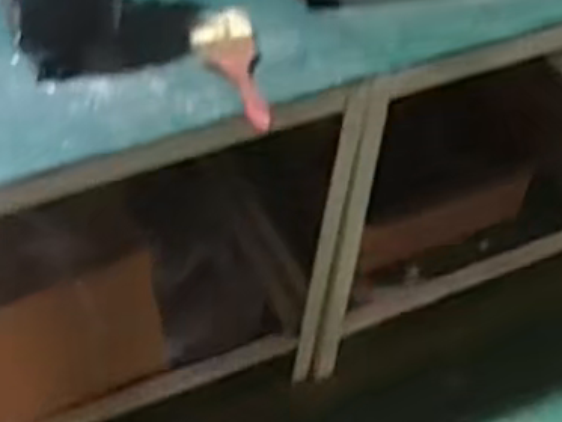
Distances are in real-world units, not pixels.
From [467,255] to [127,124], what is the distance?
1.03 m

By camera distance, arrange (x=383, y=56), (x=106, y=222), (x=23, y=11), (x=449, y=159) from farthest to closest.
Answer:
(x=449, y=159), (x=106, y=222), (x=383, y=56), (x=23, y=11)

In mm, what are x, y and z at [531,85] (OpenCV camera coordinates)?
(466, -236, 1873)

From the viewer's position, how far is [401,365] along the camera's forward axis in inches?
68.64

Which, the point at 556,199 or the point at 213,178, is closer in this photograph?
the point at 213,178

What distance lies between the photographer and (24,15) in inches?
42.14

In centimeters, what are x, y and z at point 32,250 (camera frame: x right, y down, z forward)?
(-37.2, 6.0, 148.0)

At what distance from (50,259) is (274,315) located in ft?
1.41

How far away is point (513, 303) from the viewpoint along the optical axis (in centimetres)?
179.0

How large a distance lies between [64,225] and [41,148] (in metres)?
0.46

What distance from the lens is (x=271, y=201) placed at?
5.610 feet

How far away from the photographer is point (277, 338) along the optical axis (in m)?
1.73

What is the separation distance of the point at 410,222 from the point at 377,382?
0.33 m

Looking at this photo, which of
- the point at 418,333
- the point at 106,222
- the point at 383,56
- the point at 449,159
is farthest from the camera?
the point at 449,159

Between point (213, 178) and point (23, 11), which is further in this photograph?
point (213, 178)

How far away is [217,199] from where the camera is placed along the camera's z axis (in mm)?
1684

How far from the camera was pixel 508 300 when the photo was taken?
5.871 feet

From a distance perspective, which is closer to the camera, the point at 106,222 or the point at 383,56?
the point at 383,56

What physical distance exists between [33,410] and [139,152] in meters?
0.63

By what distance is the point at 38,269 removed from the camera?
1.49 m

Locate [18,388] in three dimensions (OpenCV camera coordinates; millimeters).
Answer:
(-402, 271, 1527)

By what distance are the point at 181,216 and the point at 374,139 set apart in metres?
0.49

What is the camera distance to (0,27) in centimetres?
117.8
